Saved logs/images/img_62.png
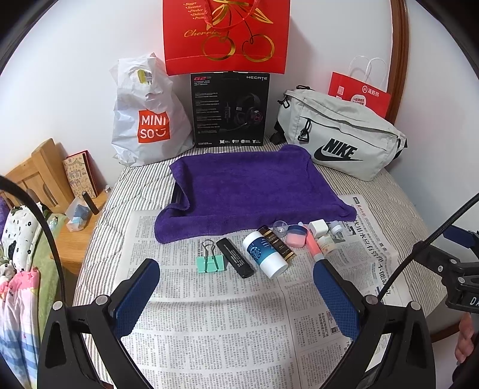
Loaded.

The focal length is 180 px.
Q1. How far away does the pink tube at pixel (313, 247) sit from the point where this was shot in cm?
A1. It's roughly 31.2 cm from the lens.

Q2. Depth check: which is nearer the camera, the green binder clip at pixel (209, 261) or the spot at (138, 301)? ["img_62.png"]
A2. The spot at (138, 301) is nearer.

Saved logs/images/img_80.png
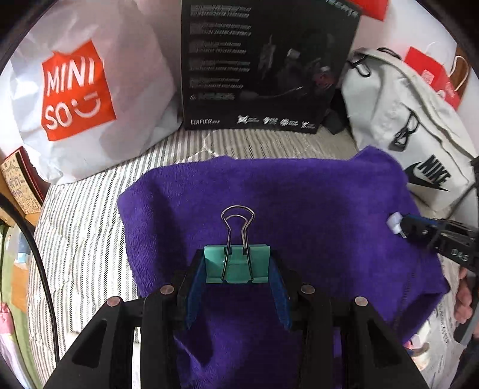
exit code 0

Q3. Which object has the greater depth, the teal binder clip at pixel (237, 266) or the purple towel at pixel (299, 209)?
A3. The farther one is the purple towel.

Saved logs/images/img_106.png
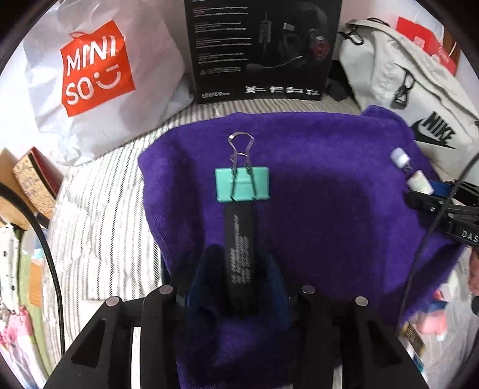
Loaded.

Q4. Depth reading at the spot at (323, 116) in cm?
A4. Maybe 16.8 cm.

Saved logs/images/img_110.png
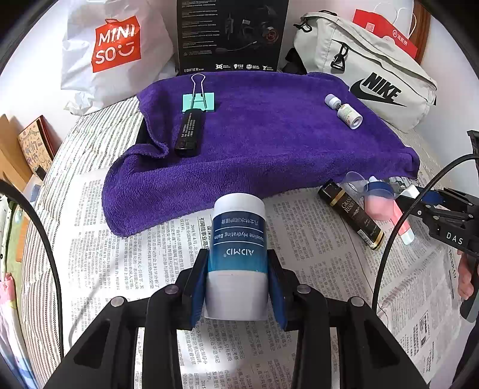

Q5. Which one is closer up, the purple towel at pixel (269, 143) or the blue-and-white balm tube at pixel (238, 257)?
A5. Going with the blue-and-white balm tube.

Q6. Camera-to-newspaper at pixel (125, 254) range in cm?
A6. I'd say 12.0 cm.

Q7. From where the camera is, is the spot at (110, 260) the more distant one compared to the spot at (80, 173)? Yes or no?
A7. no

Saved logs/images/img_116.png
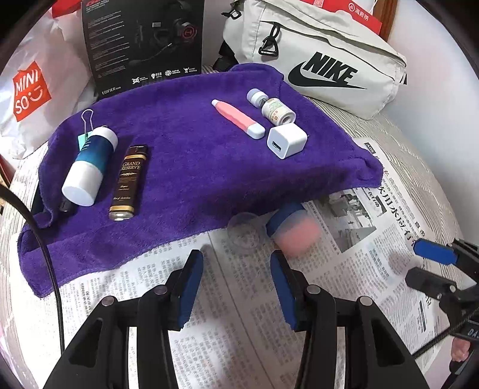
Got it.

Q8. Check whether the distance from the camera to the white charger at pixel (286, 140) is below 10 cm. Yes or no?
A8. no

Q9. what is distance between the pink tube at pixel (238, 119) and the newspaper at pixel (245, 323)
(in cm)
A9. Approximately 19.3 cm.

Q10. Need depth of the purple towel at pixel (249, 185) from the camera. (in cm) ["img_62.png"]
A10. That's 42.3 cm.

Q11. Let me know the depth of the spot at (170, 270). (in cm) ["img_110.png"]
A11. It's about 11.8 cm away.

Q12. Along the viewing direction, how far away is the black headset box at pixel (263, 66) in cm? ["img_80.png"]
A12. 16.6 cm from the camera.

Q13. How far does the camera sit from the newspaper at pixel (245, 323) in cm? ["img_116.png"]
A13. Somewhere near 10.5 cm.

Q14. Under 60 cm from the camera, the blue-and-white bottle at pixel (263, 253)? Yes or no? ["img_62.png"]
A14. yes

